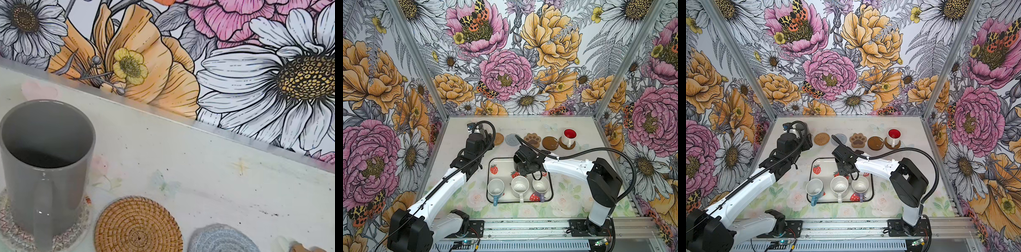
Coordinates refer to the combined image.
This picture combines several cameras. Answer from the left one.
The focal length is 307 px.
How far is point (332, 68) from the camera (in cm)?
47.4
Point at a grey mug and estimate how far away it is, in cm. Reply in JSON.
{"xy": [45, 172], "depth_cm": 24.9}
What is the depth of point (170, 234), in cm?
38.7
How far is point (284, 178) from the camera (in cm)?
52.4
